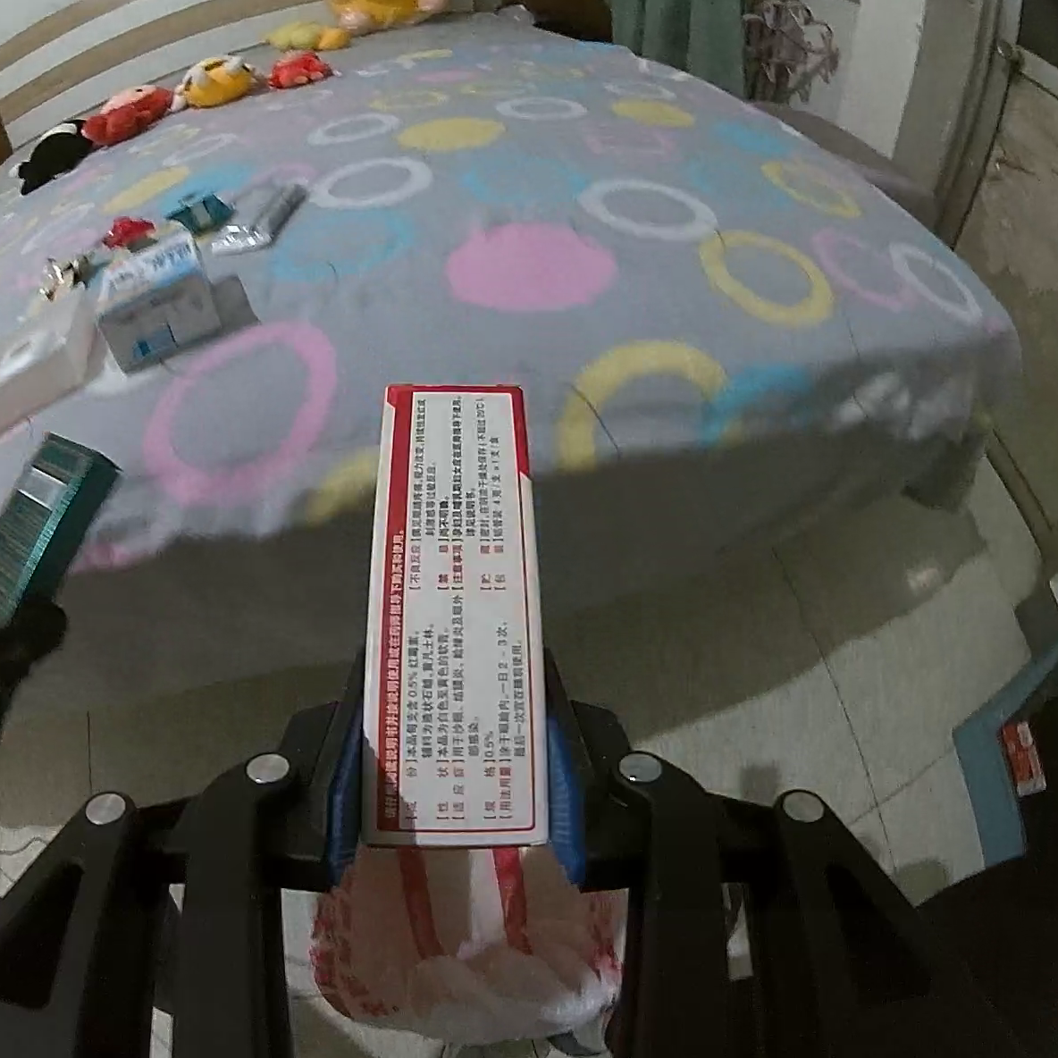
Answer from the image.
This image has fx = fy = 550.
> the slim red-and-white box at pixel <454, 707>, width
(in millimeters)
31 millimeters
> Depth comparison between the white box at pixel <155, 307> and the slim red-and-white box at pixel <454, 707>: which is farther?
the white box
